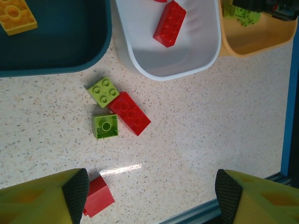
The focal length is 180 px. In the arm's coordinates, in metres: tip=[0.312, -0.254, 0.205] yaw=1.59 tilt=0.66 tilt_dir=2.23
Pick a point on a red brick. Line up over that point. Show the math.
Red brick: pixel (130, 113)
Spot straight below the gripper: (81, 124)
Offset right in the image: about 0.065 m
Offset up in the image: about 0.014 m
Image right, in the arm's axes = (cos(yaw), sin(yaw)) = (cos(1.59), sin(1.59)) = (-0.019, 1.000)
Image up, in the arm's axes = (-sin(yaw), cos(yaw)) = (-1.000, -0.019)
Move = offset right * image right + offset up * image up = 0.065 * (-0.019, 1.000) + 0.014 * (-1.000, -0.019) = (-0.015, 0.065) m
Target = tip + move = (0.312, -0.254) + (-0.015, 0.065) = (0.297, -0.189) m
Length of the move = sqrt((-0.015)^2 + 0.065^2) = 0.067 m
Already lined up (within 0.02 m)? 0.067 >= 0.02, so no
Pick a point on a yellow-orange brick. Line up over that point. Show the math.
Yellow-orange brick: pixel (17, 17)
Spot straight below the gripper: (81, 124)
Offset right in the image: about -0.066 m
Offset up in the image: about 0.123 m
Image right, in the arm's axes = (cos(yaw), sin(yaw)) = (cos(1.59), sin(1.59)) = (-0.019, 1.000)
Image up, in the arm's axes = (-sin(yaw), cos(yaw)) = (-1.000, -0.019)
Move = offset right * image right + offset up * image up = -0.066 * (-0.019, 1.000) + 0.123 * (-1.000, -0.019) = (-0.122, -0.068) m
Target = tip + move = (0.312, -0.254) + (-0.122, -0.068) = (0.190, -0.322) m
Length of the move = sqrt((-0.122)^2 + (-0.068)^2) = 0.140 m
Already lined up (within 0.02 m)? 0.140 >= 0.02, so no
